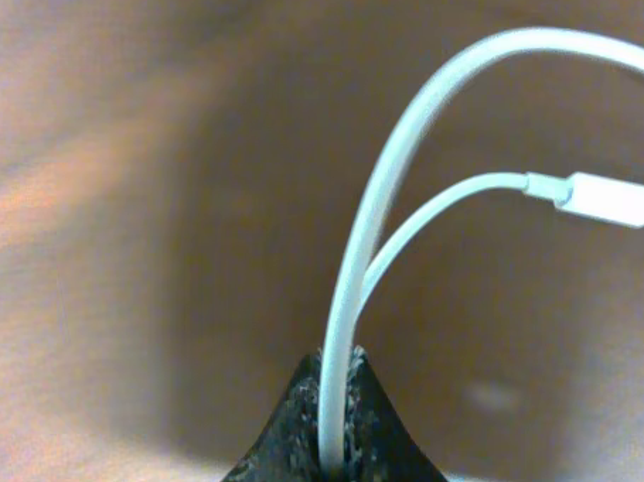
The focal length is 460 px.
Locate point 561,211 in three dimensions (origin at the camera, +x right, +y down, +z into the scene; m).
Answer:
(0.051, -0.006, 0.098)

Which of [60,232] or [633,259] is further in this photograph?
[60,232]

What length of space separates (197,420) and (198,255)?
4.0 cm

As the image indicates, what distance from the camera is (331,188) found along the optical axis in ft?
0.346

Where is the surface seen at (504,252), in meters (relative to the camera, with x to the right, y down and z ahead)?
(0.040, 0.002, 0.100)

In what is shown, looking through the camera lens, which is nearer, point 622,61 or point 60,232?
point 622,61

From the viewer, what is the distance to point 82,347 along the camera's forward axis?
115 millimetres

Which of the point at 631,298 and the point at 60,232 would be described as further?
the point at 60,232

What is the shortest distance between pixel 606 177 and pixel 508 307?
3.4cm

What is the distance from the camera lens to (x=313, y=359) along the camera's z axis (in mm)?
90

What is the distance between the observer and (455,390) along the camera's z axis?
0.333ft

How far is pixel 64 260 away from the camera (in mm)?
116

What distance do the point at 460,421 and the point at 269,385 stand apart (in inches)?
1.73

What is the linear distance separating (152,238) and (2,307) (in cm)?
4.6

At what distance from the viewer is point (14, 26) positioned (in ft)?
0.386

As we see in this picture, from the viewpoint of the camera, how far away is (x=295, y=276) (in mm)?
107

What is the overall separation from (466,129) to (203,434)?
94 millimetres

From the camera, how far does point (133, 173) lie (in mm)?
113

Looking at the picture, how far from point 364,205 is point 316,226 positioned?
0.47 inches

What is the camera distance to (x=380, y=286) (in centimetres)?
10.4

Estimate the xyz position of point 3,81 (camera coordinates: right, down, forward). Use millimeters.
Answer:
(-83, -42, 118)
